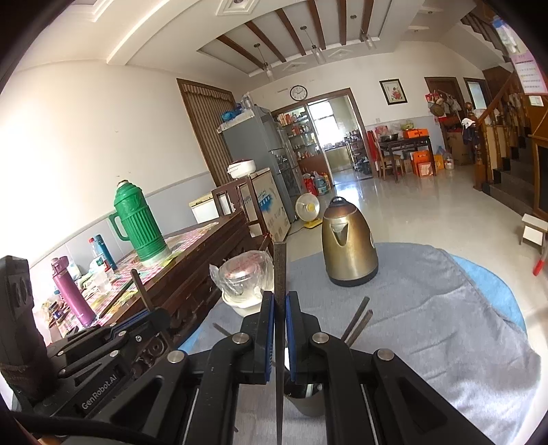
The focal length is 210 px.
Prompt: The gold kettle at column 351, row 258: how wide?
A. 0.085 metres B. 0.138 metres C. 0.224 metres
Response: B

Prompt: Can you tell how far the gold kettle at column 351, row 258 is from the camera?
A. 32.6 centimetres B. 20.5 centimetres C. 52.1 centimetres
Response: C

